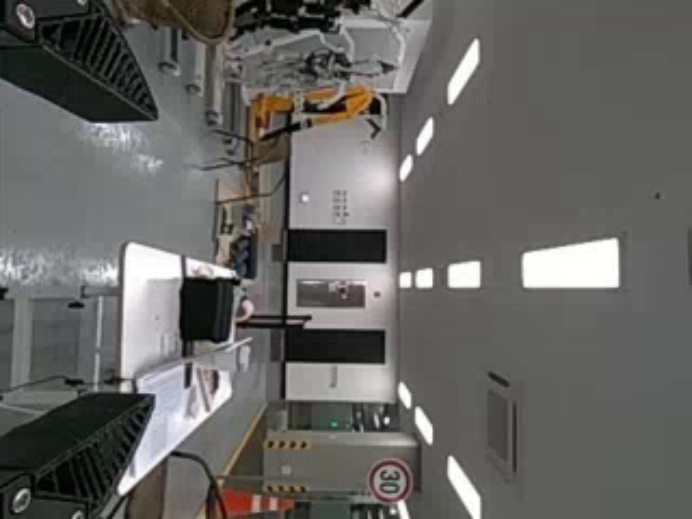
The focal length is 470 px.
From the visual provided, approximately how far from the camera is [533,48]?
12.188 feet

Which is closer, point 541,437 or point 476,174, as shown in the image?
point 541,437

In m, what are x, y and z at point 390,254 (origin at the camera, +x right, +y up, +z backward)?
(0.783, 0.097, -8.407)

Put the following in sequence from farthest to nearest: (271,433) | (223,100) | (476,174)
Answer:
(271,433), (476,174), (223,100)

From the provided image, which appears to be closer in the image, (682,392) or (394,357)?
(682,392)

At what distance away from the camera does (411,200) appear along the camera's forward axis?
7663mm

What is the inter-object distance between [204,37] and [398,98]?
7.09m

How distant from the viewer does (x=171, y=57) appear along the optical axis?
3.08m

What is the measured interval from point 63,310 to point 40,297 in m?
0.17

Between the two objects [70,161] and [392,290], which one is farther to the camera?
[392,290]

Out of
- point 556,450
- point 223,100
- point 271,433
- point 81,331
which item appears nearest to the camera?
point 81,331

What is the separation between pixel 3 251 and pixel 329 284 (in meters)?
6.81

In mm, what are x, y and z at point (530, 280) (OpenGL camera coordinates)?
(1405, -157, -3611)

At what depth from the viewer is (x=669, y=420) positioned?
2.15 m

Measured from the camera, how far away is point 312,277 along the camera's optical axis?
27.447ft

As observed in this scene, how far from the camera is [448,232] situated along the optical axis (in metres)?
6.18

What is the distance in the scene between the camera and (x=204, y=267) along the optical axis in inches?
67.74

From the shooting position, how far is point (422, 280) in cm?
740.7

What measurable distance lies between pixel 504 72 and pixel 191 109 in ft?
9.18

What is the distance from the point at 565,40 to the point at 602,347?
205.4 cm

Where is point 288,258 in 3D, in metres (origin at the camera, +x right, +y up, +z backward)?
(-1.026, 0.019, -8.336)

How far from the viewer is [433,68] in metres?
6.88

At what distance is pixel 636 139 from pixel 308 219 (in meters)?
6.29
